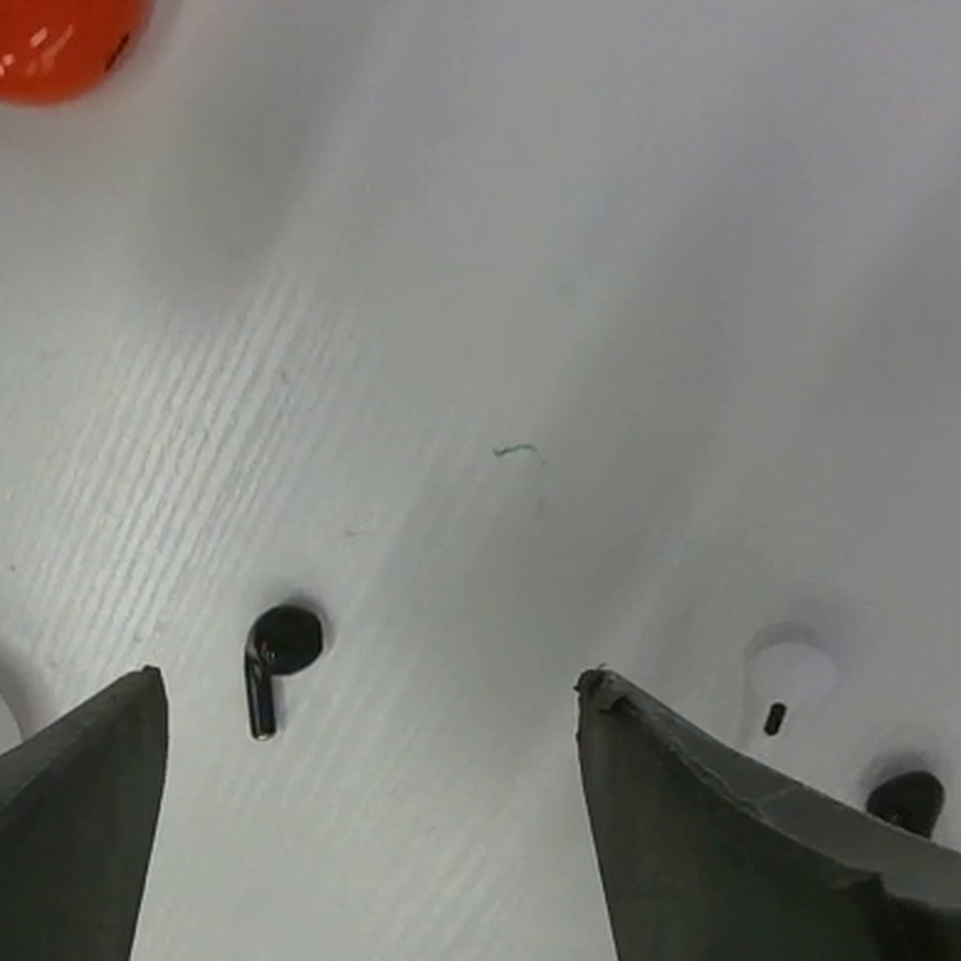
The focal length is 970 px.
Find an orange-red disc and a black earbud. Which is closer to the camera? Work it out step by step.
Orange-red disc: at (28, 30), depth ≈ 18.2 cm
Black earbud: at (277, 658), depth ≈ 21.1 cm
Compare the depths: 18.2 < 21.1
Answer: orange-red disc
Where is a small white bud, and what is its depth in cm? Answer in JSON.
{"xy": [789, 675], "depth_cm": 20.3}
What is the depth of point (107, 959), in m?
0.116
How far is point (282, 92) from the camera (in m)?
0.196
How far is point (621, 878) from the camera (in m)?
0.125
